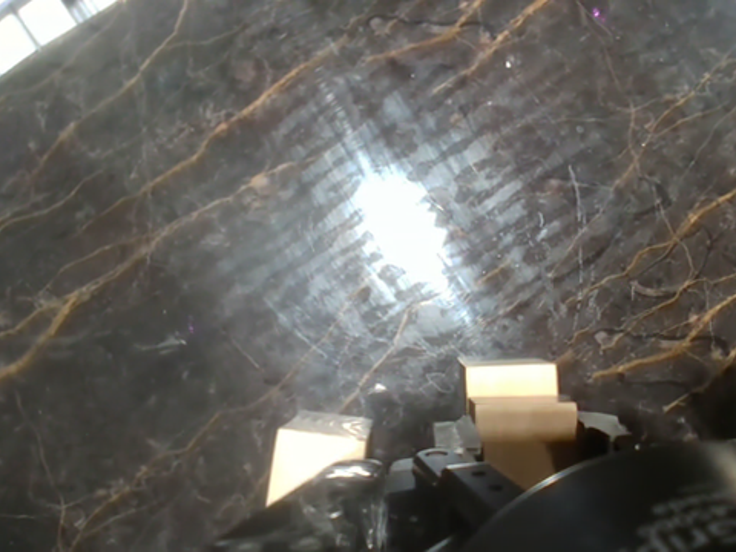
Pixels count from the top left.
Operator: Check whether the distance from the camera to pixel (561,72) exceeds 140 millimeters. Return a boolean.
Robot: True
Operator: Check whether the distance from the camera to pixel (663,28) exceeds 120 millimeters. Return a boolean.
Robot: True
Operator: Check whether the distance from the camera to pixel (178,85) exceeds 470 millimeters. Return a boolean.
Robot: False
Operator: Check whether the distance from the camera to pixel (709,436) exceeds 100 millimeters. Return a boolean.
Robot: True
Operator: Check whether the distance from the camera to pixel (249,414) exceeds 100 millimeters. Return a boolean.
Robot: True
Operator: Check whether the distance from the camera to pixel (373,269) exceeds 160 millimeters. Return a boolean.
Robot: True
